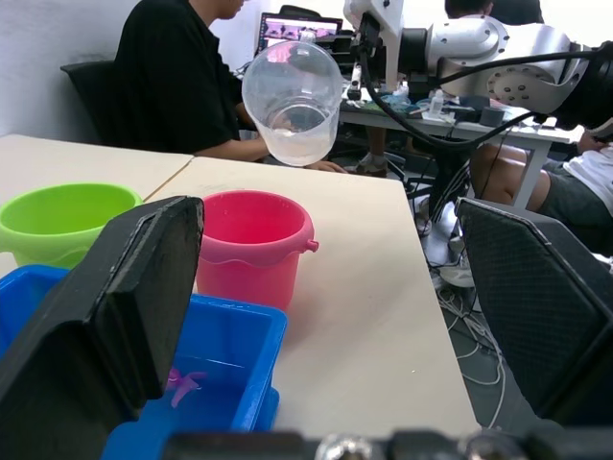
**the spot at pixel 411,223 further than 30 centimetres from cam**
yes

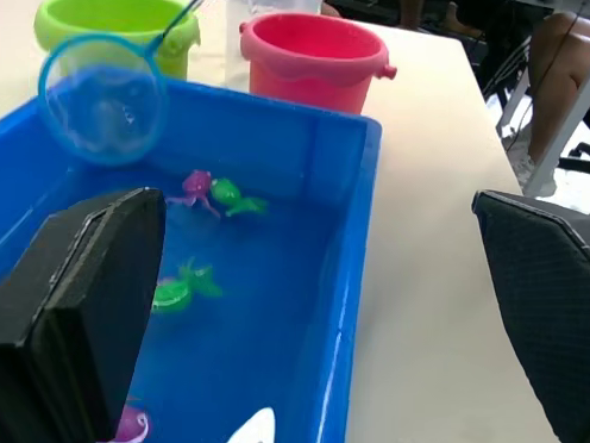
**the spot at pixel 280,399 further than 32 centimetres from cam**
no

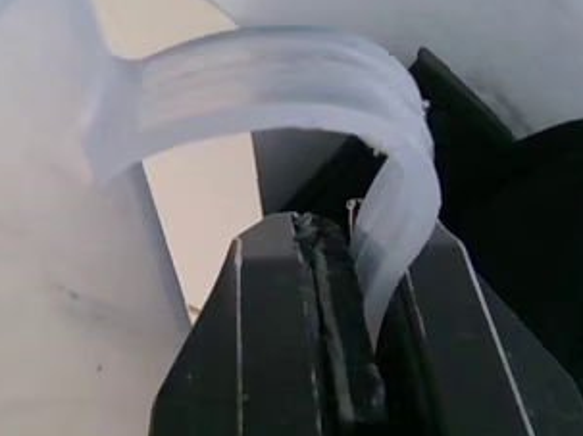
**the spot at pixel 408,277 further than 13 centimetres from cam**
no

